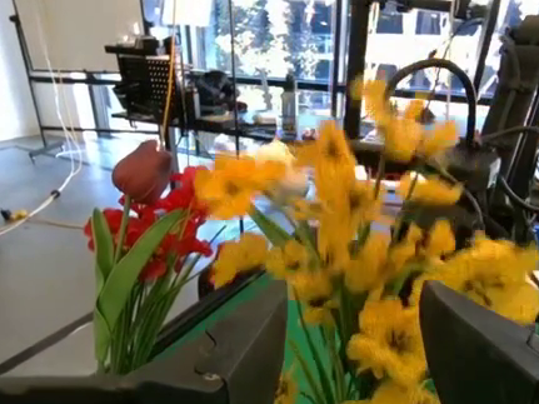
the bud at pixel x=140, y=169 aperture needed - 4.6 cm
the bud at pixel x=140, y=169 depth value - 28.3 cm
